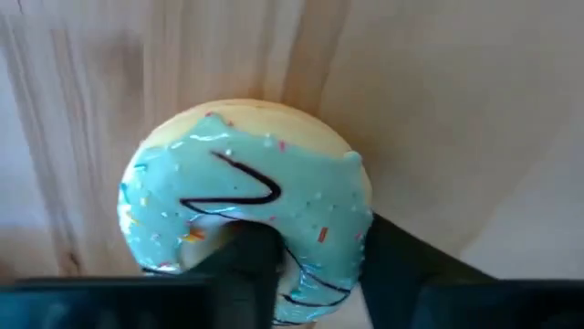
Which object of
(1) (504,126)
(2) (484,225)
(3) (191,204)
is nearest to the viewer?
(3) (191,204)

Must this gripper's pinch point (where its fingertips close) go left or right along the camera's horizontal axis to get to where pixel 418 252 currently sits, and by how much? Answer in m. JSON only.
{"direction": "right", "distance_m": 0.019}

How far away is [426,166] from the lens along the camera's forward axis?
111 millimetres

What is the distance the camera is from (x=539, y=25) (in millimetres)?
86

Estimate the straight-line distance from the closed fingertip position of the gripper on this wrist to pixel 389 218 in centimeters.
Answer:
3.3

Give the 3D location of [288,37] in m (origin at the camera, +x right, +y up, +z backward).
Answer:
(-0.002, 0.040, -0.090)

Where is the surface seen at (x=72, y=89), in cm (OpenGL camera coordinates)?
(-7.7, 2.7, -10.1)

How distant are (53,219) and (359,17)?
0.495 feet

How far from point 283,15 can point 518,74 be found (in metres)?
0.076

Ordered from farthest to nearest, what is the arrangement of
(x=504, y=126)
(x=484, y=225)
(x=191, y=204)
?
(x=484, y=225), (x=504, y=126), (x=191, y=204)

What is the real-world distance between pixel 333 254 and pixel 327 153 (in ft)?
0.098

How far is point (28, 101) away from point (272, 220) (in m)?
0.099

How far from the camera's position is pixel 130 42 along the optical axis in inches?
3.67

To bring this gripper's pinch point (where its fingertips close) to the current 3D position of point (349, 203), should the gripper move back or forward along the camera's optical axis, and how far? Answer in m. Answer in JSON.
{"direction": "back", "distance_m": 0.029}

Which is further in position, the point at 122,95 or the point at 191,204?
the point at 122,95

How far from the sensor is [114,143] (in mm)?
111

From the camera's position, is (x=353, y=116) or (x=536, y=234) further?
(x=536, y=234)

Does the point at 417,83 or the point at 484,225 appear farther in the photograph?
the point at 484,225

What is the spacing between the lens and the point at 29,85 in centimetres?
10.1

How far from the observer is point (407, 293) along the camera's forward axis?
65 millimetres

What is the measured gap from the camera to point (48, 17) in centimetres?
9.0

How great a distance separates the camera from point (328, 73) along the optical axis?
0.313 feet

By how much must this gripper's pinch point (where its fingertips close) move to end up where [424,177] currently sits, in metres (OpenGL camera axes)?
(0.040, 0.015, -0.004)

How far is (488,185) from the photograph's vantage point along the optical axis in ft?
0.373

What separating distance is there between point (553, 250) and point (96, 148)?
19.6cm

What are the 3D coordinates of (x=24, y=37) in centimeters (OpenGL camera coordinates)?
(-8.6, 4.2, -9.4)
